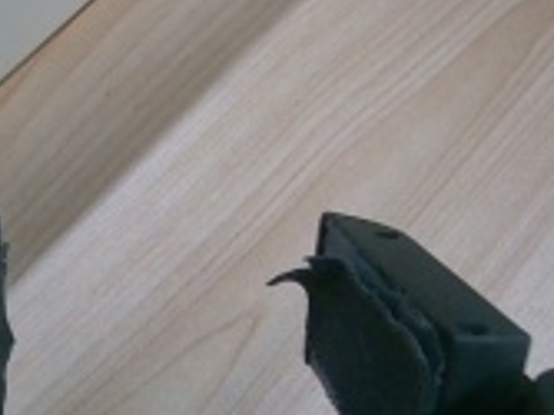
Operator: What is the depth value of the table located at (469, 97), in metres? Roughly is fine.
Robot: 0.22
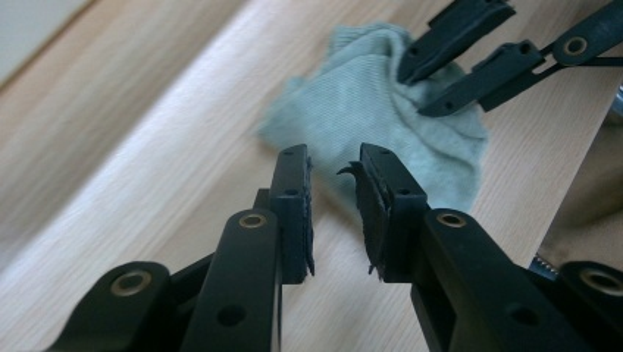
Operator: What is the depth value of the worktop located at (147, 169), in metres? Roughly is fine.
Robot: 0.12
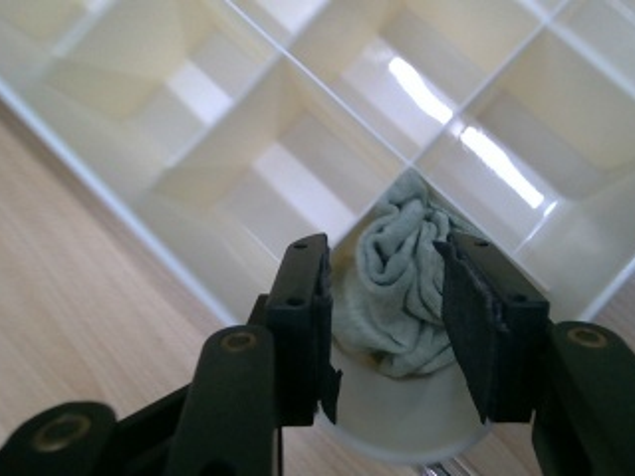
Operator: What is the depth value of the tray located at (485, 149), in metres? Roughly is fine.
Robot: 0.17
